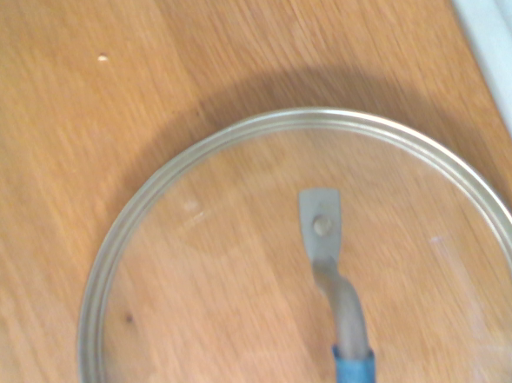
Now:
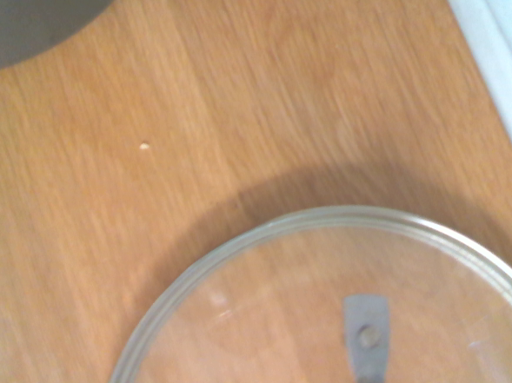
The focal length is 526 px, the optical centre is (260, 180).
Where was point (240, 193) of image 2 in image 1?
[201, 101]
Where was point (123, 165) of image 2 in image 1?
[84, 79]
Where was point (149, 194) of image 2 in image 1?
[112, 106]
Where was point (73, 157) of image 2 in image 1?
[34, 73]
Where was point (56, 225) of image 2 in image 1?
[25, 140]
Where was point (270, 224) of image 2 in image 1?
[231, 129]
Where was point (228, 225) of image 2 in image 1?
[191, 133]
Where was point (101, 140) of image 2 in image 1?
[59, 54]
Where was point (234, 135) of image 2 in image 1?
[191, 43]
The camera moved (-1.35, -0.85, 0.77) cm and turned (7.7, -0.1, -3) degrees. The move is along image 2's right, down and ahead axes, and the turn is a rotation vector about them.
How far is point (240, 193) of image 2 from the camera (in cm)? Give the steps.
Match in image 1: (201, 101)
Lens distortion: small
With the camera's turn undone = (201, 101) rotated by (-7.7, 0.1, 3) degrees = (205, 169)
Shift in x = 205 - 240 = -35 px
Pixels from centre = 205 - 260 = -55 px
Depth = (focal length * move right - pixels from centre * move ahead) / shift = (526 * (-1.35) - (-55) * 0.77) / (-35) = (-710.1 - (-42.35)) / (-35) = -667.75 / (-35) = 19.1 cm
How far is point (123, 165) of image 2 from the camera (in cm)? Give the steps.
Match in image 1: (84, 79)
Lens distortion: small
With the camera's turn undone = (84, 79) rotated by (-7.7, 0.1, 3) degrees = (92, 142)
Shift in x = 92 - 123 = -31 px
Pixels from centre = 92 - 260 = -168 px
Depth = (focal length * move right - pixels from centre * move ahead) / shift = (526 * (-1.35) - (-168) * 0.77) / (-31) = (-710.1 - (-129.36)) / (-31) = -580.74 / (-31) = 18.7 cm
